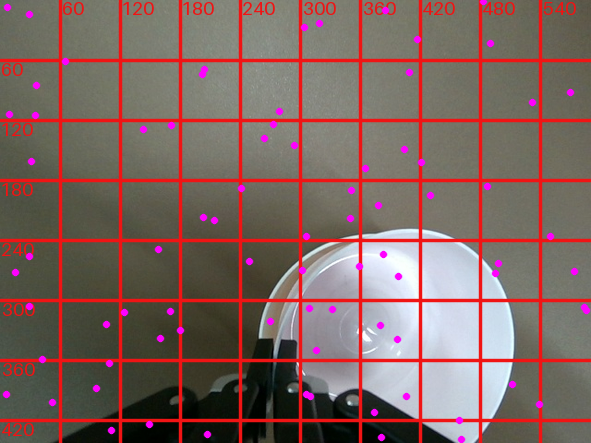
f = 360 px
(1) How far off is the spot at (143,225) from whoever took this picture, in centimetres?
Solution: 22.0 cm
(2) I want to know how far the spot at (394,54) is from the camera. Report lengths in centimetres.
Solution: 21.0 cm
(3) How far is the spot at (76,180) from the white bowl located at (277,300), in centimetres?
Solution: 14.0 cm
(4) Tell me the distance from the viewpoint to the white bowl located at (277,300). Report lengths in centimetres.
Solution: 20.3 cm
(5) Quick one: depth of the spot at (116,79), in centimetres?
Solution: 20.4 cm
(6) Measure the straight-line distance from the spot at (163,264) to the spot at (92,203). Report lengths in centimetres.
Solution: 5.6 cm
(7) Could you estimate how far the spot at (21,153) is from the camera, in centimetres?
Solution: 20.8 cm
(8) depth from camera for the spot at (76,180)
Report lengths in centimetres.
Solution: 21.3 cm
